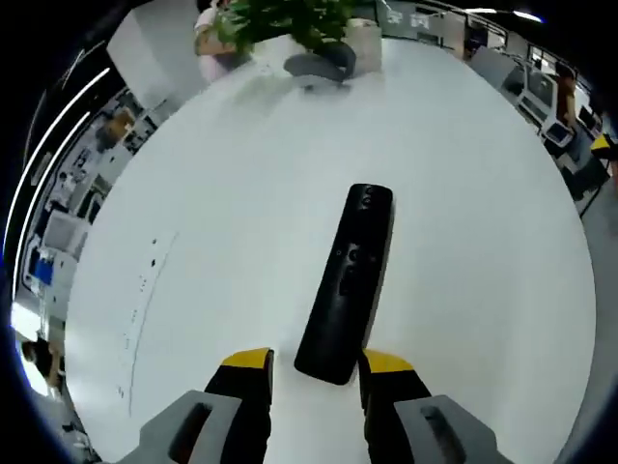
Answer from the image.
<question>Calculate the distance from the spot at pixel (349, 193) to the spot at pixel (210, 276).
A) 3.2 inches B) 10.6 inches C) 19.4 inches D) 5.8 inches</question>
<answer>D</answer>
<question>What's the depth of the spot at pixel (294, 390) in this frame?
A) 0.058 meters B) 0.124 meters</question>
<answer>B</answer>
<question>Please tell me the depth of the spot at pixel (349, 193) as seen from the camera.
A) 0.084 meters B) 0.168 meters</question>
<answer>B</answer>
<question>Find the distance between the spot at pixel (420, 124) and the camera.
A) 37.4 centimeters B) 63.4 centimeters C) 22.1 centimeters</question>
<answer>C</answer>
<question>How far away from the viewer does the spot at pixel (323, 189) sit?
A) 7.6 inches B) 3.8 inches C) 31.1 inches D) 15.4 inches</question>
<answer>A</answer>
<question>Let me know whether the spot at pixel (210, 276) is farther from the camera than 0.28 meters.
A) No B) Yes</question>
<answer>A</answer>
